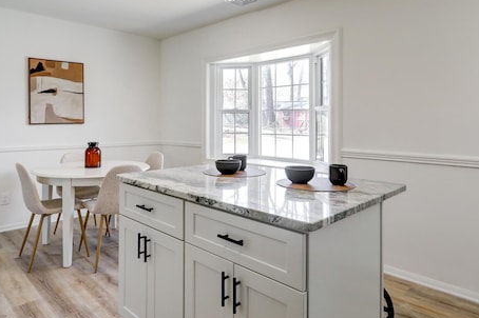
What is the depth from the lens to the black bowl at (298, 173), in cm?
158.9
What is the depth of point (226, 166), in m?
1.89
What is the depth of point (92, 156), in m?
3.21
